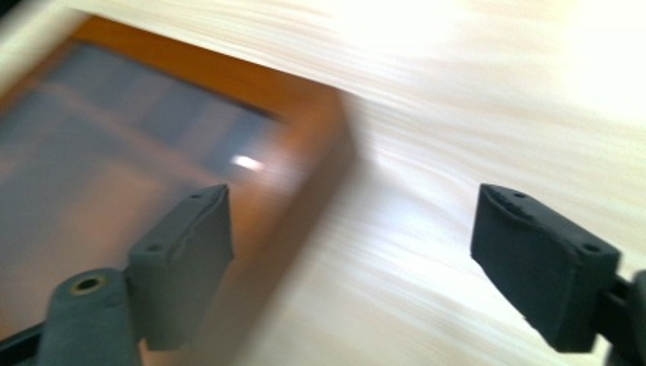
line length the surface at (598, 121) to the surface at (529, 171)	4.7 cm
closest between the surface at (448, 305) and the surface at (498, 142)	the surface at (448, 305)
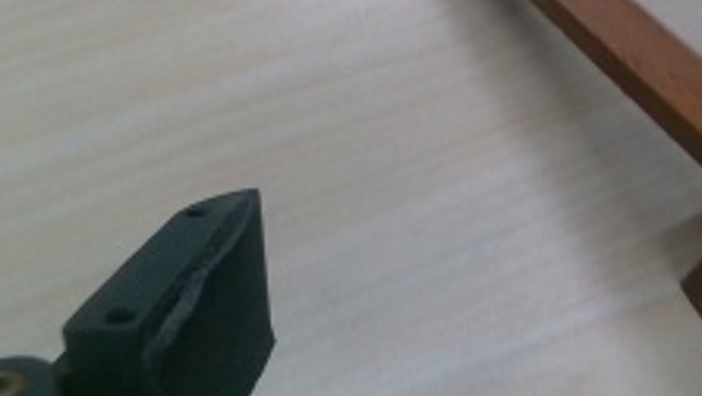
line length the surface at (697, 117) to the surface at (543, 139)	5.4 cm
closest between the surface at (162, 155) and the surface at (697, 117)	the surface at (697, 117)
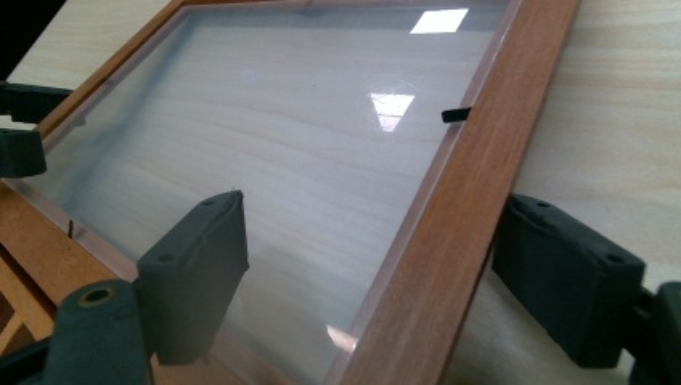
line length the surface at (20, 196) to the surface at (301, 310)	15.0 cm
closest between the surface at (301, 310) and the surface at (506, 193)	the surface at (506, 193)
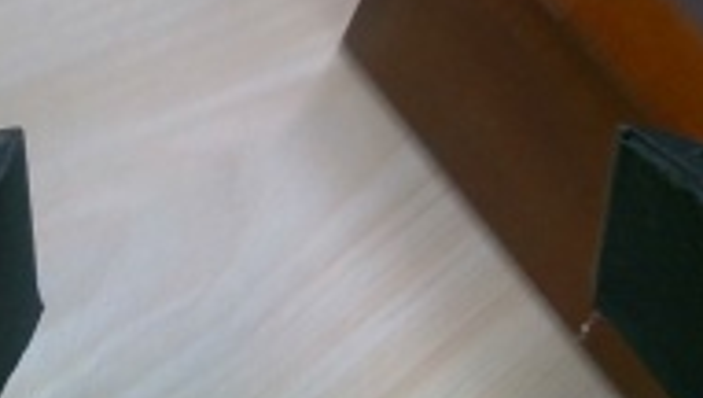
line length the surface at (410, 90) to the surface at (126, 119)	6.7 cm
closest between the surface at (564, 27) and the surface at (126, 119)	the surface at (564, 27)
